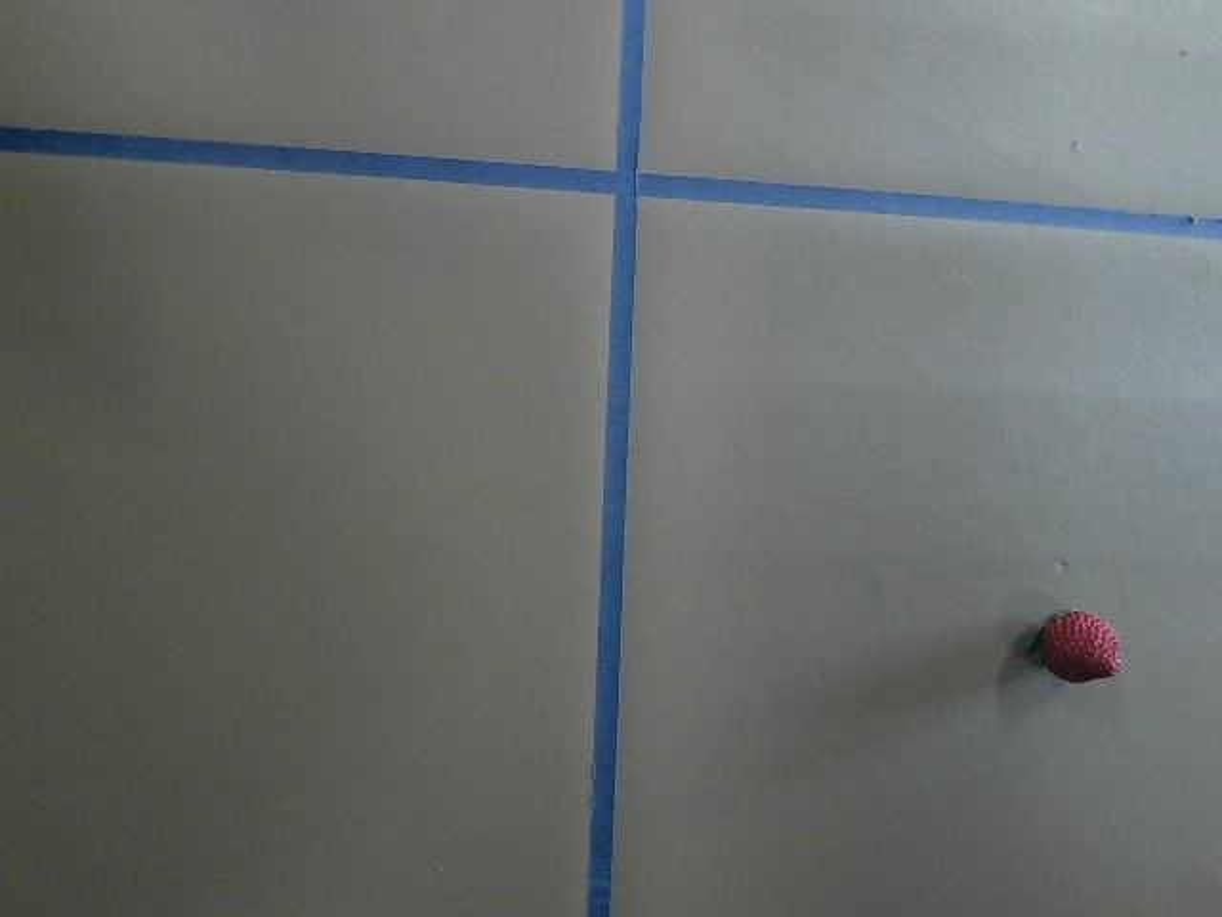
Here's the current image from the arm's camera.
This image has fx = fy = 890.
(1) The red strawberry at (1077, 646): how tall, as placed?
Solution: Its top is 3.5 cm up.
